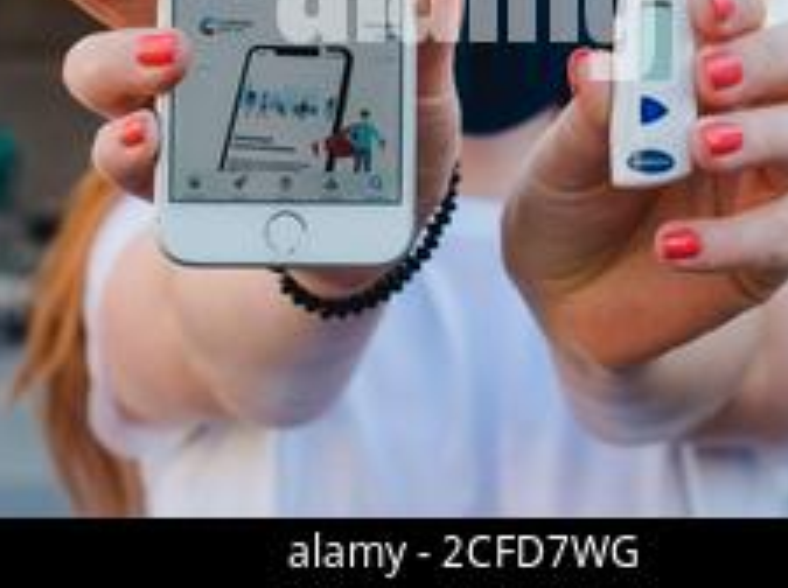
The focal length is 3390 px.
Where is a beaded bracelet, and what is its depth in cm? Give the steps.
Position in the image: (383, 281)
Edges: (306, 309), (457, 197)
Size in pixels = √((457 - 306)² + (309 - 197)²) = 188 px
True size ≈ 5.7 cm
Depth = focal length × true size / size in pixels = 3390 × 5.7 / 188 = 102.8 cm
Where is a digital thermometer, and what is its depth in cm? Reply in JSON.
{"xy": [653, 12], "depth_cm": 93.0}
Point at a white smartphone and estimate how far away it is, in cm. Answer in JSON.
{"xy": [288, 5], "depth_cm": 98.0}
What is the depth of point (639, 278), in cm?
102.7
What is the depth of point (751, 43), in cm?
93.7
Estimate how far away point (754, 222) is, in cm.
96.5
